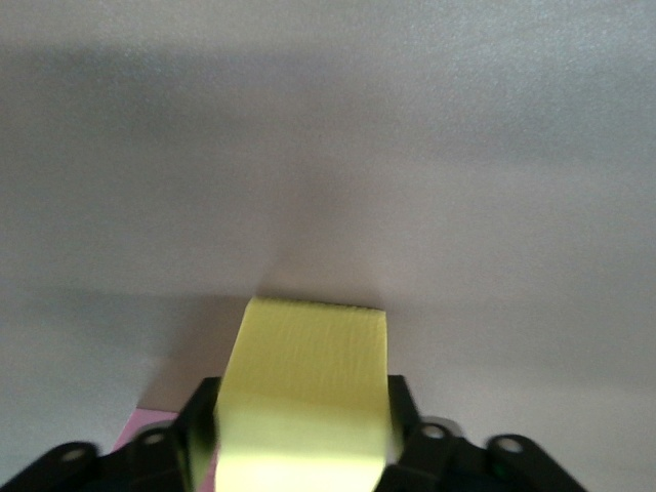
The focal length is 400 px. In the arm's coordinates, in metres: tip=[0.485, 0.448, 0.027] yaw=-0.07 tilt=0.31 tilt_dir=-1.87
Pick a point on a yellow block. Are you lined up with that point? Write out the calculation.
Yellow block: pixel (308, 360)
Spot straight below the gripper: (304, 392)
Gap right in the picture ≈ 0.004 m
Gap up in the picture ≈ 0.021 m
Picture right, in the arm's axes = (cos(yaw), sin(yaw)) = (cos(-0.07), sin(-0.07)) = (0.998, -0.070)
Picture up, in the arm's axes = (-sin(yaw), cos(yaw)) = (0.070, 0.998)
Move = gap right × picture right + gap up × picture up = 0.004 × (0.998, -0.070) + 0.021 × (0.070, 0.998) = (0.005, 0.021) m
Target = tip + move = (0.485, 0.448) + (0.005, 0.021) = (0.490, 0.469) m
Distance to move = √(0.005² + 0.021²) = 0.022 m
Lined up (within 0.02 m)? 0.022 ≥ 0.02, so no
